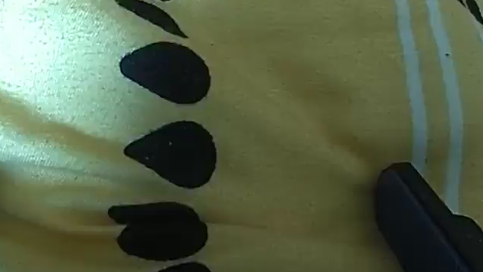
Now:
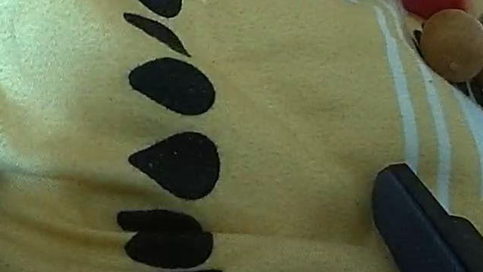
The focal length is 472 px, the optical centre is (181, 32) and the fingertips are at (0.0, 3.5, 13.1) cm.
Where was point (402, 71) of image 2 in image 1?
[414, 48]
